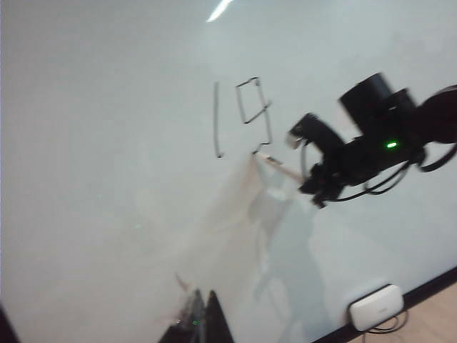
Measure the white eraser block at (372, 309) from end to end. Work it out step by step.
Physical size ≈ 12.7 cm
Opposite edges: (352, 320), (402, 295)
Apparent size = √((402 - 352)² + (320 - 295)²) = 56 px
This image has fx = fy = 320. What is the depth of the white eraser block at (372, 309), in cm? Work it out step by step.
Distance = focal length · physical size / apparent size = 320 · 12.7 / 56 = 72.6 cm
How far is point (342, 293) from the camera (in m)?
0.704
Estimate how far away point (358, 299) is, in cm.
71.3
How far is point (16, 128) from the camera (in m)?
0.478
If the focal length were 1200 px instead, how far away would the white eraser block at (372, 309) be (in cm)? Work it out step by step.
Distance = focal length · physical size / apparent size = 1200 · 12.7 / 56 = 272.1 cm
